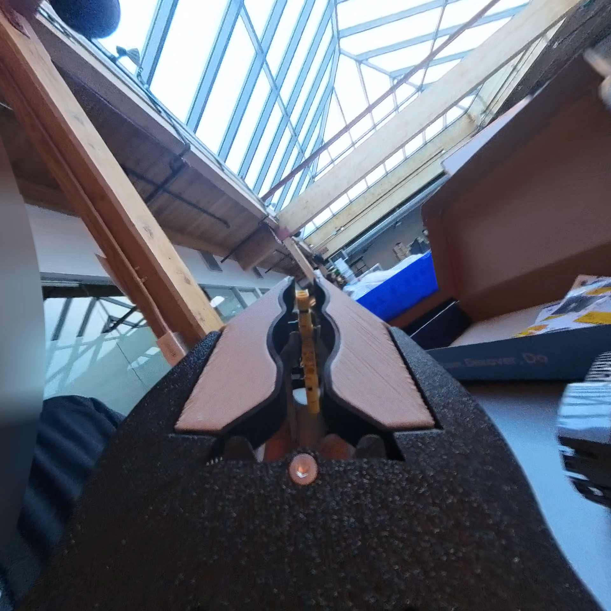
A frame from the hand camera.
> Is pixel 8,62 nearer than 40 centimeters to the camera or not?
no
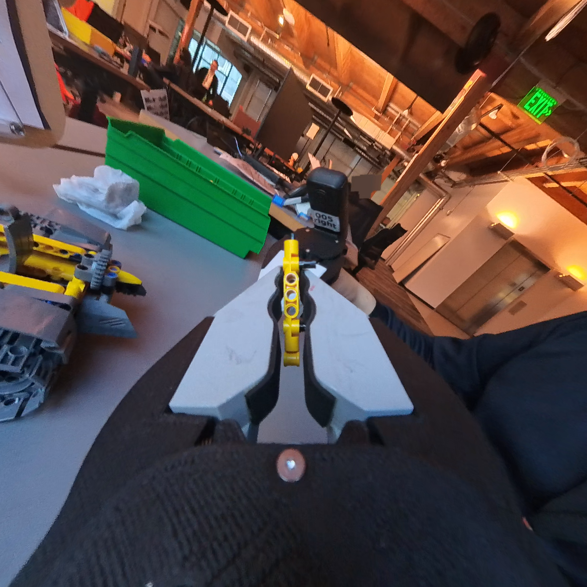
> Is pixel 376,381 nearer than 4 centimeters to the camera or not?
no
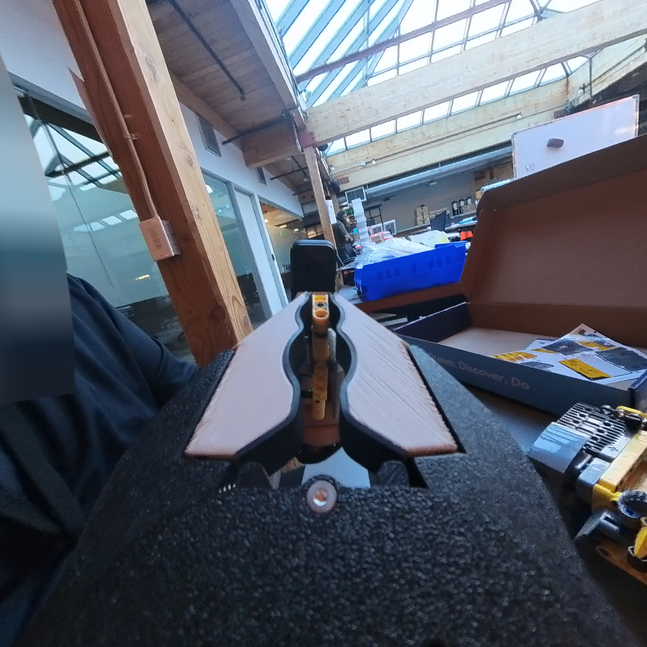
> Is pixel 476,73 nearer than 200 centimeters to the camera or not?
no
